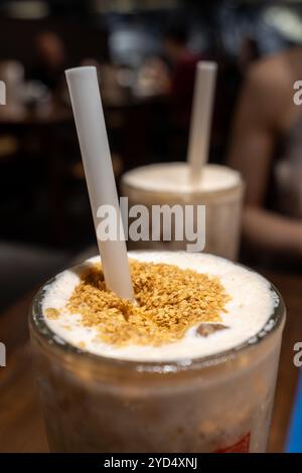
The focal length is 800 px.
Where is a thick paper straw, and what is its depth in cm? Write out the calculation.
Position in the image: (100, 173)
Edge pixels: (80, 68), (122, 296)
Span in the image = √((122 − 80)² + (296 − 68)²) = 232 px
Physical span ≈ 9.1 cm
Distance = focal length × physical span ÷ span in the image = 800 × 9.1 ÷ 232 = 31.4 cm
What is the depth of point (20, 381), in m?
0.445
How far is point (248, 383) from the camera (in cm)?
29.4
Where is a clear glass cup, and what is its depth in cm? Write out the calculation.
Position in the image: (156, 397)
Edge pixels: (41, 395), (273, 397)
Span in the image = √((273 − 41)² + (397 − 395)²) = 232 px
Physical span ≈ 8.3 cm
Distance = focal length × physical span ÷ span in the image = 800 × 8.3 ÷ 232 = 28.6 cm
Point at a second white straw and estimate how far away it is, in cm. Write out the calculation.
Position in the image: (201, 118)
Edge pixels: (194, 180), (207, 61)
Span in the image = √((207 − 194)² + (180 − 61)²) = 120 px
Physical span ≈ 7.5 cm
Distance = focal length × physical span ÷ span in the image = 800 × 7.5 ÷ 120 = 50.0 cm
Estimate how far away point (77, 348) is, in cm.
28.4
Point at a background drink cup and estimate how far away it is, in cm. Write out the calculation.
Position in the image: (192, 196)
Edge pixels: (121, 182), (240, 225)
Span in the image = √((240 − 121)² + (225 − 182)²) = 127 px
Physical span ≈ 8.1 cm
Distance = focal length × physical span ÷ span in the image = 800 × 8.1 ÷ 127 = 51.0 cm
